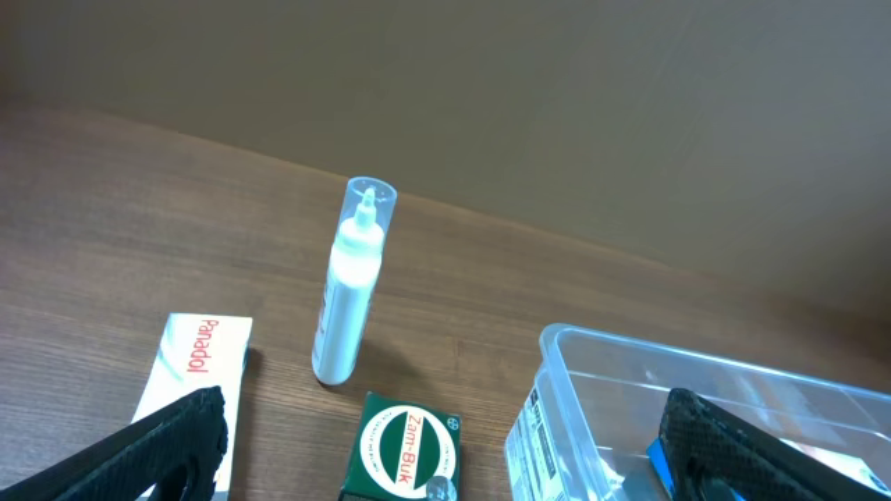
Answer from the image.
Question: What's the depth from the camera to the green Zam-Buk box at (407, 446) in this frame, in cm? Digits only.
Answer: 25.4

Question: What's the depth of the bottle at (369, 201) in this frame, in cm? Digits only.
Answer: 25.6

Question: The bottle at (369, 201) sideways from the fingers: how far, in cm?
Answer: left by 4.3

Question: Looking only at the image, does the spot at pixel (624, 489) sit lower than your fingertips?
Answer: yes

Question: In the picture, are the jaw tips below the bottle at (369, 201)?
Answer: yes

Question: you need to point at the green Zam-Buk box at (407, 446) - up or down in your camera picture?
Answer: down

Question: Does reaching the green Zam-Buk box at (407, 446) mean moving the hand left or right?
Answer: left

